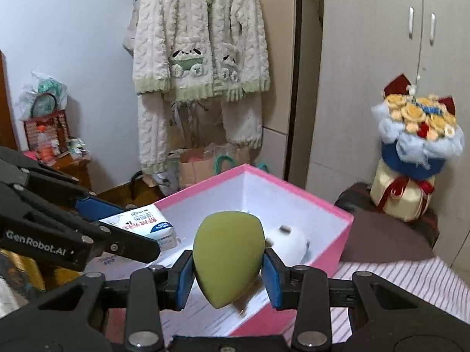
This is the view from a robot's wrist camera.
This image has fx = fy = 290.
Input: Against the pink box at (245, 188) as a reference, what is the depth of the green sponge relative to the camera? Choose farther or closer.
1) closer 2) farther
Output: 1)
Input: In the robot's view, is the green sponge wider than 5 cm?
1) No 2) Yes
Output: 1)
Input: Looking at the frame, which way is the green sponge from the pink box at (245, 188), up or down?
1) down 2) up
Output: 1)
